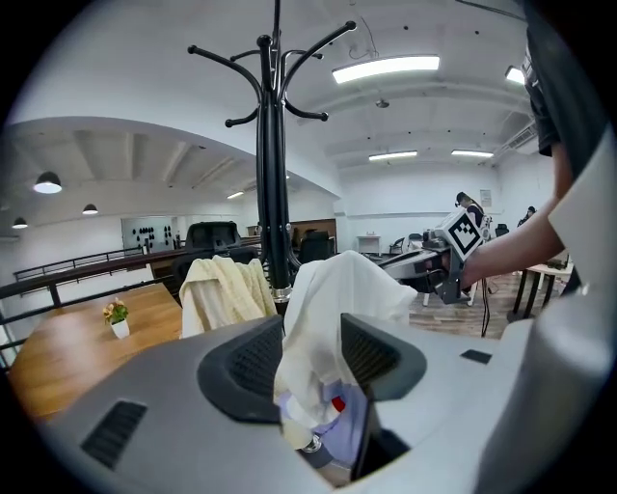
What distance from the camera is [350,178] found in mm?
4475

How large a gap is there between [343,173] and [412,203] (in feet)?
7.852

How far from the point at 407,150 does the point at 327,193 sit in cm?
269.3

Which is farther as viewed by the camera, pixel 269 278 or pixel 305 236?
pixel 305 236

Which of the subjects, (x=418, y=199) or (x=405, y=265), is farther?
(x=418, y=199)

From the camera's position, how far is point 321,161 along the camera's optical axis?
3592 millimetres

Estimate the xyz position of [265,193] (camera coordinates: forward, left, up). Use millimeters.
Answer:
(229, 72, 88)

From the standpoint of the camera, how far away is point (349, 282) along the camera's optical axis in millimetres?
149

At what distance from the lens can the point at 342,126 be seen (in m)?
2.690

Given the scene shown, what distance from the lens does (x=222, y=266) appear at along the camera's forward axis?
0.178 metres

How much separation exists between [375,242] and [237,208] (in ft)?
17.934

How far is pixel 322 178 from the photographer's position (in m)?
3.605

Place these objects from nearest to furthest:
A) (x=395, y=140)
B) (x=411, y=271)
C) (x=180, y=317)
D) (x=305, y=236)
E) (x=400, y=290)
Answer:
1. (x=400, y=290)
2. (x=411, y=271)
3. (x=180, y=317)
4. (x=305, y=236)
5. (x=395, y=140)

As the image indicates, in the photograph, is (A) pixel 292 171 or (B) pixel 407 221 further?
(B) pixel 407 221

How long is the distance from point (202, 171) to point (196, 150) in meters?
1.328

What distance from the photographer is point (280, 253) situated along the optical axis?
24.4 cm

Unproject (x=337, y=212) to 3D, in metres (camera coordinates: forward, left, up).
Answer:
(4.855, -1.000, 1.150)

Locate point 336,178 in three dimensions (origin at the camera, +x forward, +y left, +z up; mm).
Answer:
(4524, -936, 2236)

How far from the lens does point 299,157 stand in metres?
2.726

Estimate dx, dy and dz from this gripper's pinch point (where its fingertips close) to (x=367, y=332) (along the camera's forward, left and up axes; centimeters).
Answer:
(-4.5, -2.2, 1.0)

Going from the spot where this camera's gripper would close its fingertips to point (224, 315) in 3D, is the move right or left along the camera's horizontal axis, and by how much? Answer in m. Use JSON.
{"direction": "left", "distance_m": 0.124}

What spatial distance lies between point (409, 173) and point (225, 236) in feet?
16.447

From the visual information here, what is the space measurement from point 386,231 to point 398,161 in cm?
218.8

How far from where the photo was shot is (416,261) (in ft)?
0.706

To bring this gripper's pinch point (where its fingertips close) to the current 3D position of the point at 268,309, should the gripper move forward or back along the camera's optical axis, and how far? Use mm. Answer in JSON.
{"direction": "forward", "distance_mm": 109}

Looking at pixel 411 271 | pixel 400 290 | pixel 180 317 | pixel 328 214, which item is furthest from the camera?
pixel 328 214

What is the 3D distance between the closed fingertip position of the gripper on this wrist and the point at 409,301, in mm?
101
